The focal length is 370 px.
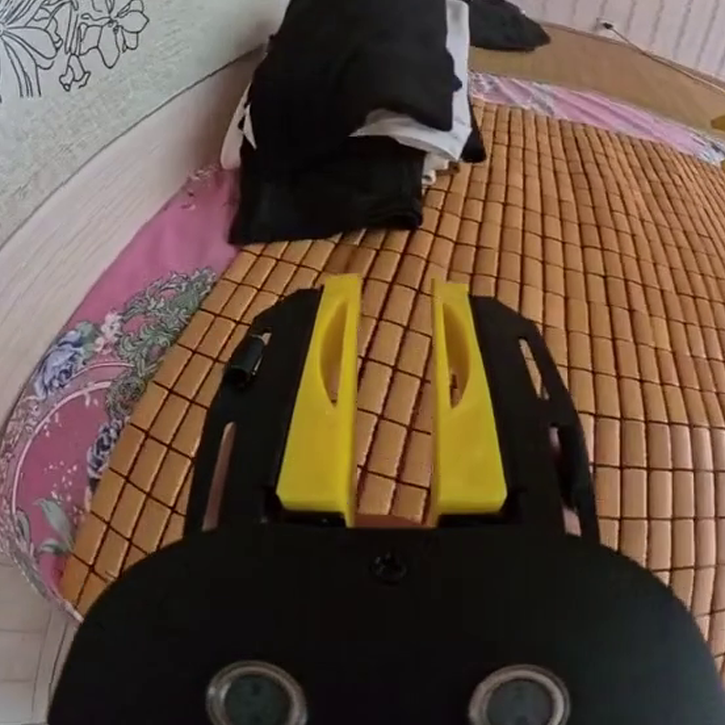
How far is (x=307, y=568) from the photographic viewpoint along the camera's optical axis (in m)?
0.055

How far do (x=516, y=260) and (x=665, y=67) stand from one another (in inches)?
64.27

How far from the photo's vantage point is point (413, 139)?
13.52 inches

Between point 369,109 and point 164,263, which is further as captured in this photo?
point 164,263

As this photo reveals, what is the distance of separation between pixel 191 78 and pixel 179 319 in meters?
0.352

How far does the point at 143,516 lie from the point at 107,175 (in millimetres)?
377

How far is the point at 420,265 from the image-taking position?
1.274 feet

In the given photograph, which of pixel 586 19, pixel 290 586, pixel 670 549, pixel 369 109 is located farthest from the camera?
pixel 586 19

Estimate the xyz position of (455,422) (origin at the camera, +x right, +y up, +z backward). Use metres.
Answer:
(0.020, -0.013, -0.079)

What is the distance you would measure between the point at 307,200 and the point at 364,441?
0.277 metres

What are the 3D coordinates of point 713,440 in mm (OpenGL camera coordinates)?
(341, -102, -266)

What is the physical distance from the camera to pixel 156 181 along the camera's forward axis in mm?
433

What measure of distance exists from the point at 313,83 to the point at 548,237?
33.8cm

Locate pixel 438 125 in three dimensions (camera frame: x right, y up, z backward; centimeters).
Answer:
(7.8, 24.9, -33.2)

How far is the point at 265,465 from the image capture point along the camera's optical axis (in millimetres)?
74

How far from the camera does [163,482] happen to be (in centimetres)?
28.9

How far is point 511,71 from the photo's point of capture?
0.707 m

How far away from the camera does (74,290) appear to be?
1.236ft

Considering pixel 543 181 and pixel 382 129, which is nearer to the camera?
pixel 382 129

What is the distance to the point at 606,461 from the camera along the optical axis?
278 millimetres

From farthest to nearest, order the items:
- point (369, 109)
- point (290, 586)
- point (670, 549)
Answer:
point (369, 109), point (670, 549), point (290, 586)

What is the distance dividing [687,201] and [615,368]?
42.9 cm

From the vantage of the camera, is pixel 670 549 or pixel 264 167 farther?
pixel 264 167
